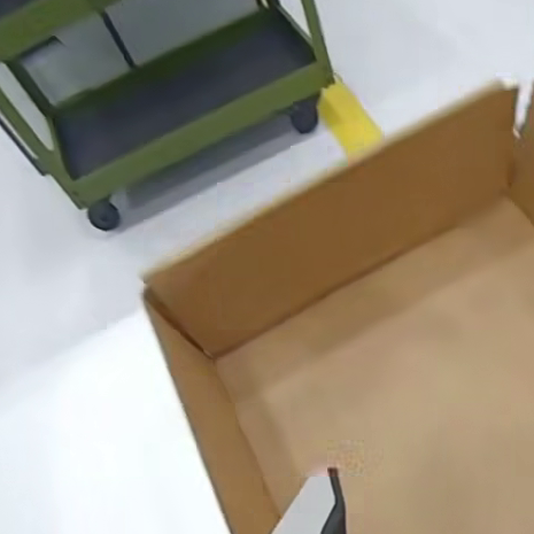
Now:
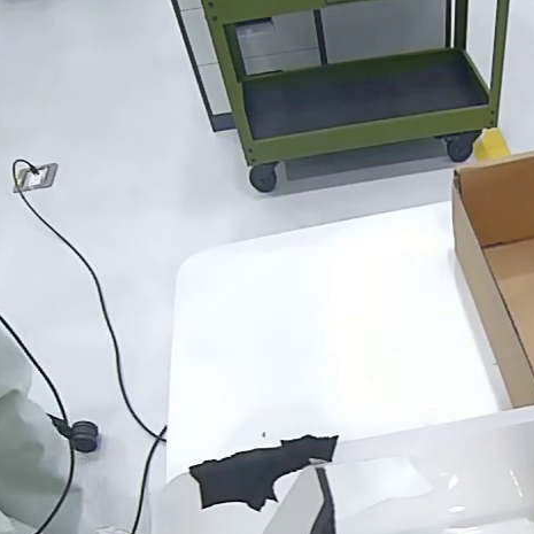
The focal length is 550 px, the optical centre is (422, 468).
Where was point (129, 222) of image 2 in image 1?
out of view
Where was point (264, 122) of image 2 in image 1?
[85, 154]
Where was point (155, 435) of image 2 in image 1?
out of view
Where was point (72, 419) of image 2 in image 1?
out of view
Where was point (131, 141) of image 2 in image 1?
out of view
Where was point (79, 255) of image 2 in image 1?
out of view
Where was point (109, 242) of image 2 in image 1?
out of view
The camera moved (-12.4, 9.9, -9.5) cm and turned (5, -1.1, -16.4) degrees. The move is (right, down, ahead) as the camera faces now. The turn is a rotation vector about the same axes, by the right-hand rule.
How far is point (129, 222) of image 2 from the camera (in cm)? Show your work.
Same point in image 1: out of view, so can't triangulate
Depth ~ 142.0 cm
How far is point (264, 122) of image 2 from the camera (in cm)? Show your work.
Same point in image 1: (85, 154)
Lens distortion: too large to triangulate
Depth ~ 137.1 cm
